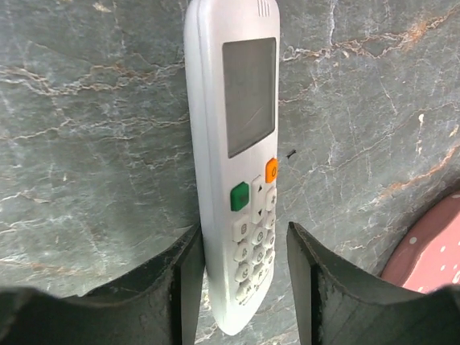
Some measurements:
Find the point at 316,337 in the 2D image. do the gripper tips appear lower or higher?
The gripper tips are higher in the 2D image.

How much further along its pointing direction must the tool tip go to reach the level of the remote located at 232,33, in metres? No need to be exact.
0.02 metres or so.

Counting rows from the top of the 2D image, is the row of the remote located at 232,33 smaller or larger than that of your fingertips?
The row number is smaller for the remote located at 232,33.

